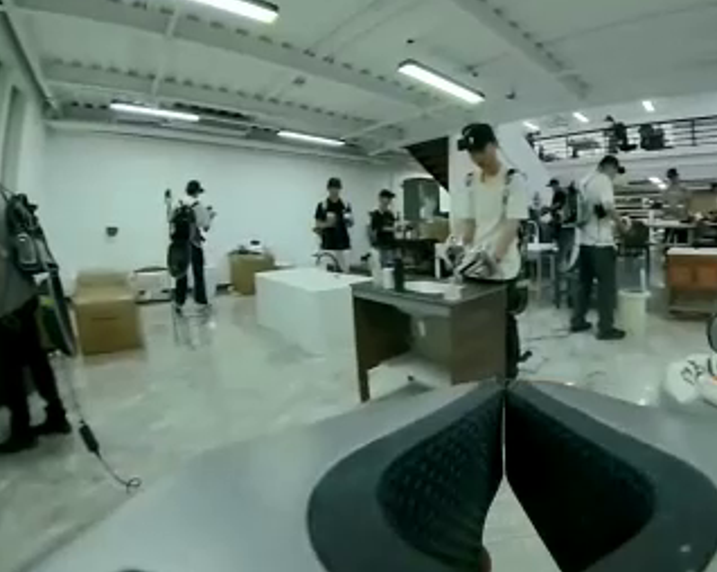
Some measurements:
<question>Along the viewing direction, how far away is the spot at pixel (537, 374)?</question>
<answer>2.3 metres.</answer>
<question>Which is nearer in depth, the spot at pixel (310, 70) or the spot at pixel (711, 46)?</question>
<answer>The spot at pixel (711, 46).</answer>
<question>Depth check: which is nearer the camera, the spot at pixel (479, 341) or the spot at pixel (204, 37)?</question>
<answer>The spot at pixel (479, 341).</answer>
<question>How far from the camera would you say the spot at pixel (346, 57) is?</question>
<answer>3.4 metres.</answer>
<question>what depth is the spot at pixel (208, 345) at</question>
<answer>3.6 metres.</answer>
